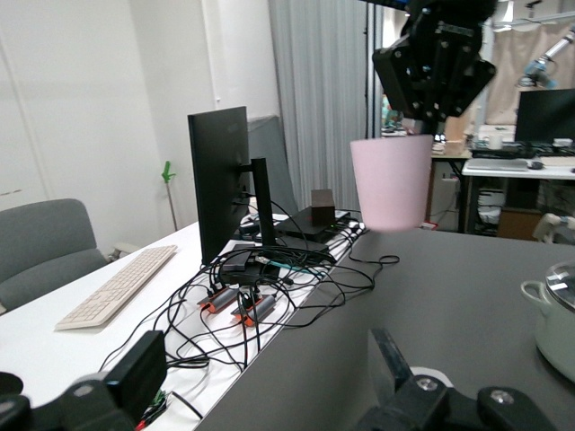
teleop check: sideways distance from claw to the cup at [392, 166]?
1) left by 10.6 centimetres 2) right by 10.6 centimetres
2
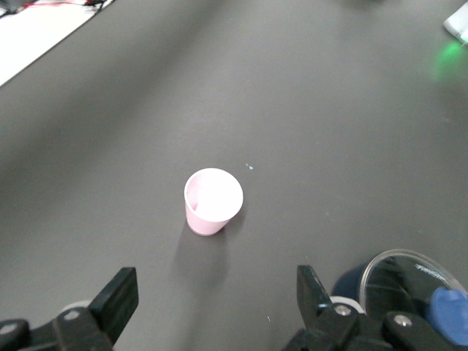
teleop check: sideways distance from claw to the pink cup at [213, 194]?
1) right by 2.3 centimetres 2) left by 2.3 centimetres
2
